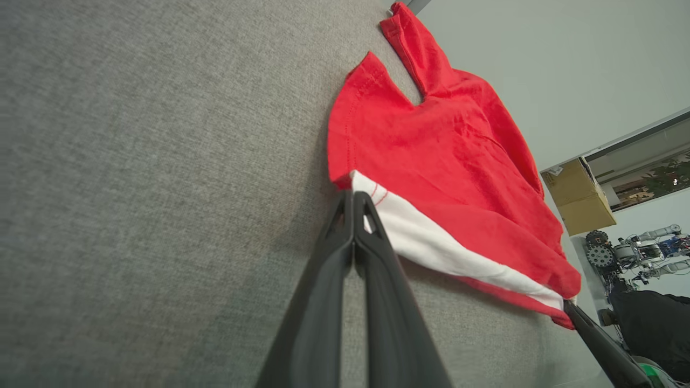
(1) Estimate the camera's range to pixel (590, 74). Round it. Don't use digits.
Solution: Twenty-eight inches.
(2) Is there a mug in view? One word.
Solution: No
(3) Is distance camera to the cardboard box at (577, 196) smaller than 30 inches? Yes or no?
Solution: No.
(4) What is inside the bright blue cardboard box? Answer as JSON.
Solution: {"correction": "The cardboard box is brown, not blue, and its contents can't be seen."}
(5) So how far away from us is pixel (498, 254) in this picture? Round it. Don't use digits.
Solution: Eight inches.
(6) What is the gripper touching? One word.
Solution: Fabric
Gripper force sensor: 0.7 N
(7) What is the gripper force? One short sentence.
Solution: The gripper force is 0.7 N.
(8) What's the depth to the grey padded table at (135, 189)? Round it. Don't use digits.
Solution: Three inches.
